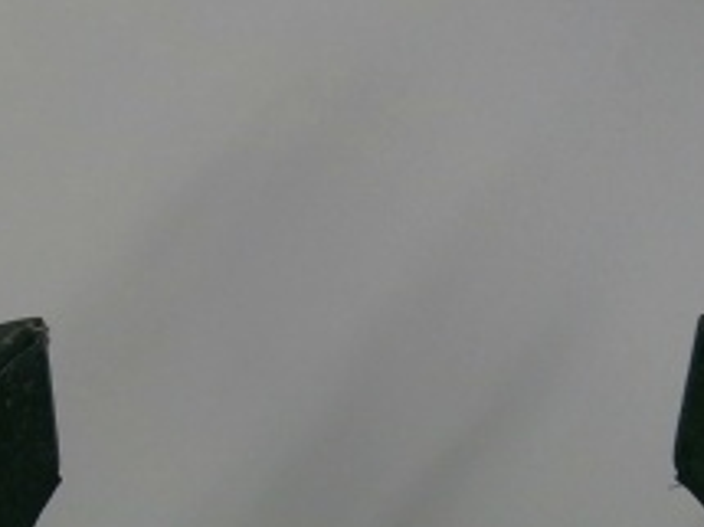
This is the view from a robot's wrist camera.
Is the separation between pixel (338, 106) and the camera under 0.41 m? (Y/N)
Y.

Determine whether pixel (135, 31) or pixel (489, 315) is closer to the camera.
Closer: pixel (489, 315)

Is the camera more than 0.4 m away from pixel (309, 364)? (Y/N)
N.

how far is pixel (309, 364) from pixel (489, 315) in real life
Best guess: 0.055 m.

Tell me how far it is between pixel (338, 106) and pixel (135, 31).
approx 0.098 m

Quick one: depth of pixel (178, 155)?
Depth: 0.255 m.

How far away does pixel (198, 112) sit from the point where this was shot?
0.262 m.

Pixel (103, 211) from pixel (198, 112), distance?
Somewhere around 0.050 m.

